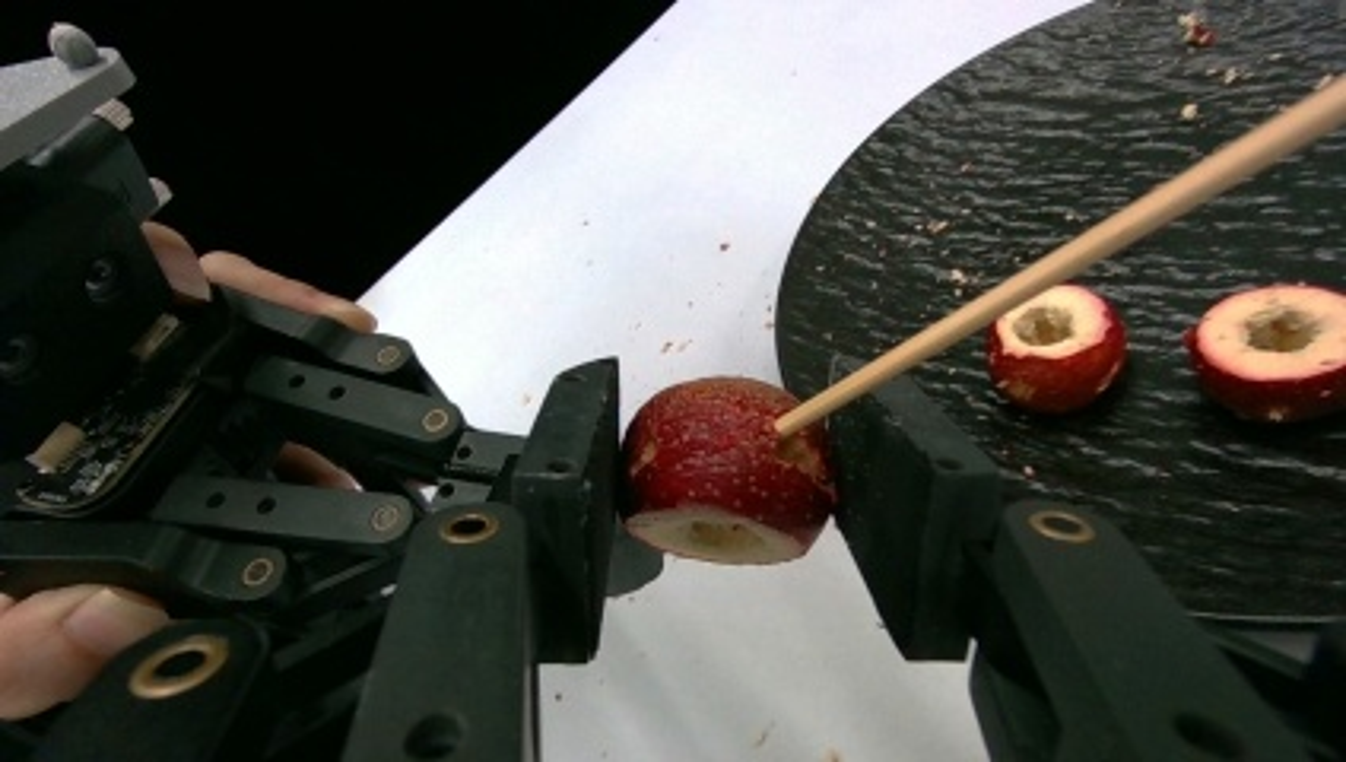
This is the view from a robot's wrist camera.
- Using the camera axes x right, y down, z forward, what are the x, y, z coordinates of the red fruit chunk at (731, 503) in centimeters?
= (0.8, 1.7, 9.5)
